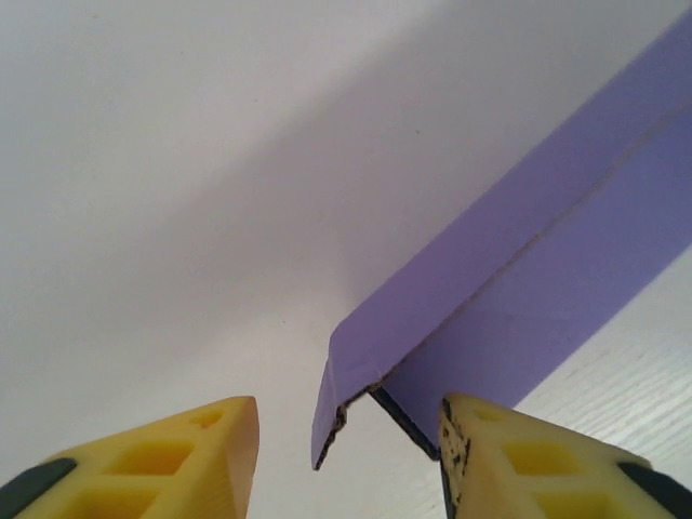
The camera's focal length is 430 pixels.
Going by depth from the camera, is point (152, 159) the nearer one relative to point (101, 477)? True or false?

false

Give me the range from the camera to point (531, 119). In m, please. Leave out the unit.

0.219

Can you tell how far point (18, 462) is from the camera? In m, please. Leave out the unit.

0.235

